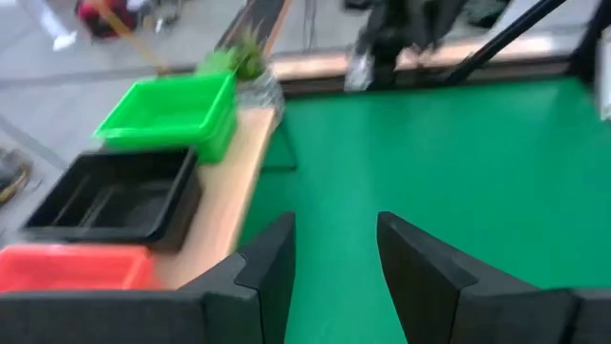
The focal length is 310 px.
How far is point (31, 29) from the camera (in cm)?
402.7
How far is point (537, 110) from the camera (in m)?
0.556
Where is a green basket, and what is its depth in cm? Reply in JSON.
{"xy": [175, 111], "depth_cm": 45.4}
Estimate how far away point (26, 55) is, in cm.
348.5
